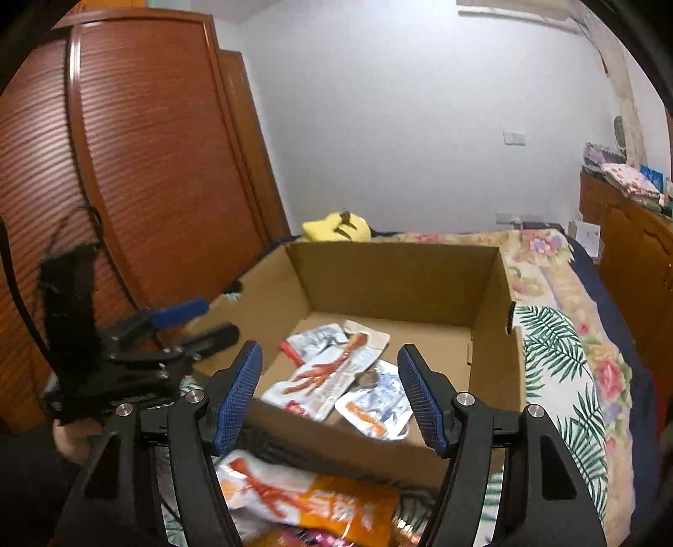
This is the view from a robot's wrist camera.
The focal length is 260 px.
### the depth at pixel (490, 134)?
~1339 millimetres

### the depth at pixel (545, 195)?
~1366 millimetres

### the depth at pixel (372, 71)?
~1397 millimetres

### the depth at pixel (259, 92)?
~1753 millimetres

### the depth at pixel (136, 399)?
~113 millimetres

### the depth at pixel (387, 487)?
~174 millimetres

